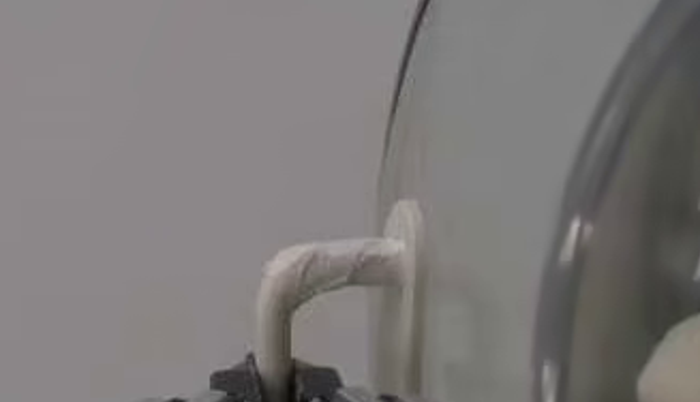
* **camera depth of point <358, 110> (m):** 0.55
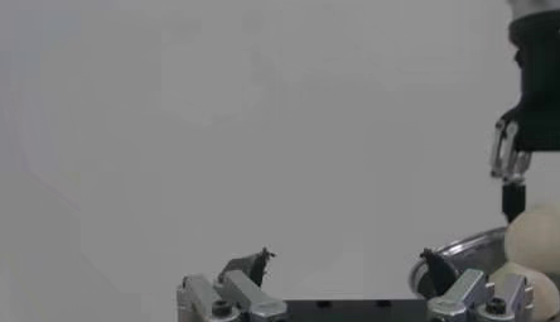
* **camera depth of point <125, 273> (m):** 0.70
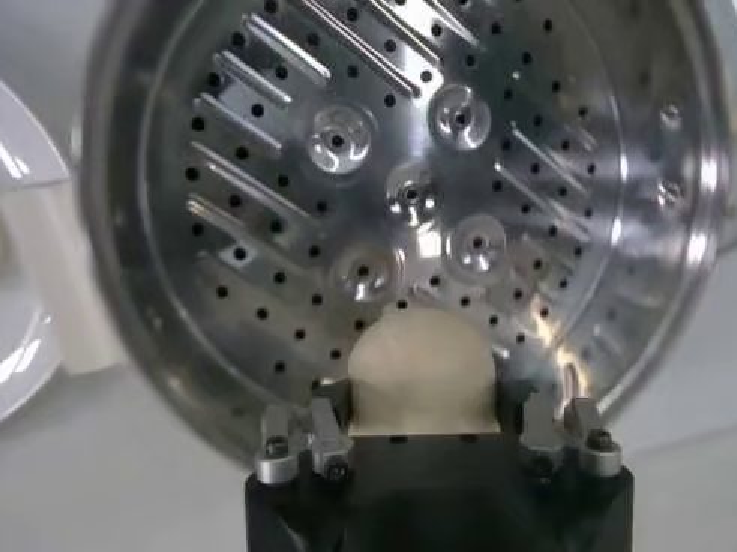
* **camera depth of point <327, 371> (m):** 0.30
